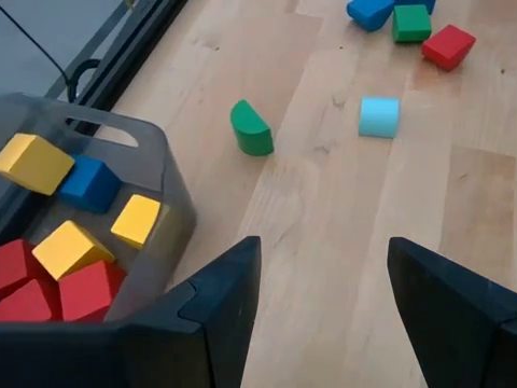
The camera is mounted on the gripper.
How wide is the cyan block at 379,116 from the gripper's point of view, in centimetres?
~3.0 centimetres
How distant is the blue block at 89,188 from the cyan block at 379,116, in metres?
~0.224 metres
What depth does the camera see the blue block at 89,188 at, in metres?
~0.249 metres
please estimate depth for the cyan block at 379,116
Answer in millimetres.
~278 millimetres
